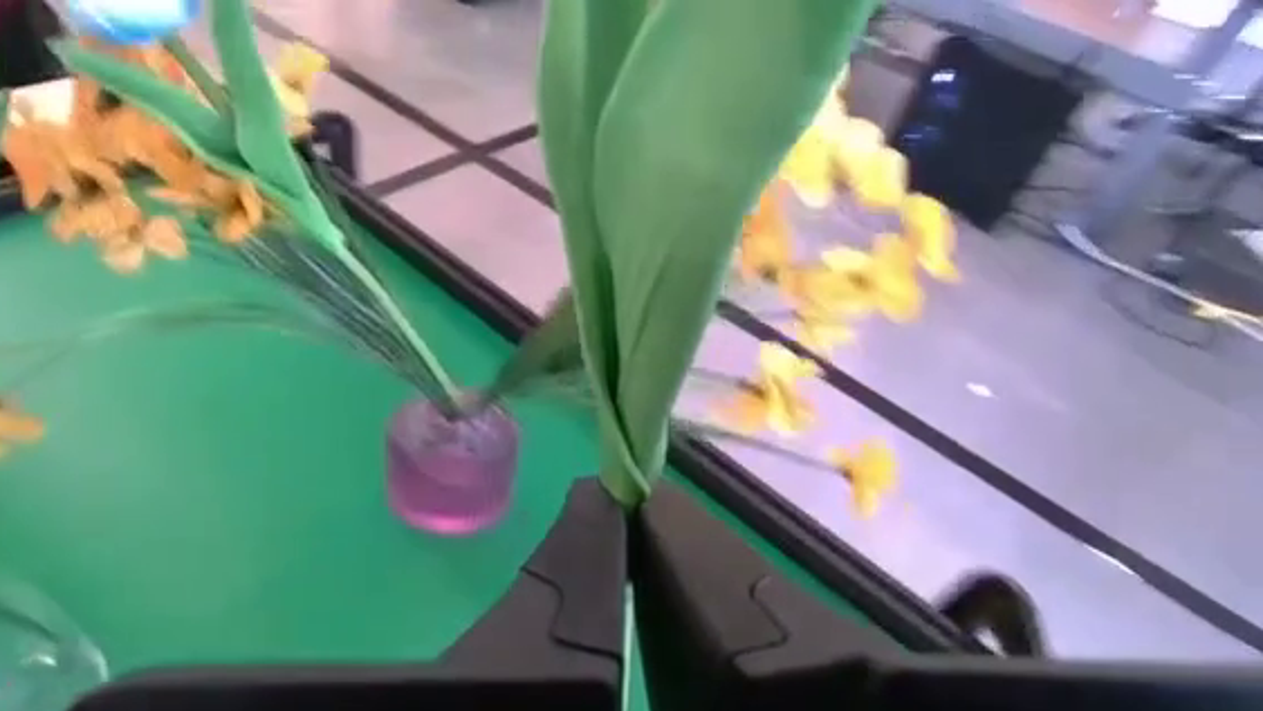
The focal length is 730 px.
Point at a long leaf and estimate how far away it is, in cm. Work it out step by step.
Position in the image: (683, 90)
Edge pixels: (595, 162), (739, 228)
Apparent size = √((739 - 595)² + (228 - 162)²) = 158 px
True size ≈ 2.2 cm
Depth = focal length × true size / apparent size = 730 × 2.2 / 158 = 10.2 cm
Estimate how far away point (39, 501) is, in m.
0.397
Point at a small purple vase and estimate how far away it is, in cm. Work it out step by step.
Position in the image: (452, 458)
Edge pixels: (386, 467), (517, 467)
Apparent size = 517 - 386 = 131 px
True size ≈ 7.0 cm
Depth = focal length × true size / apparent size = 730 × 7.0 / 131 = 39.0 cm
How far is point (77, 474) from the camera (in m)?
0.411
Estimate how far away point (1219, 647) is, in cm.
142.8
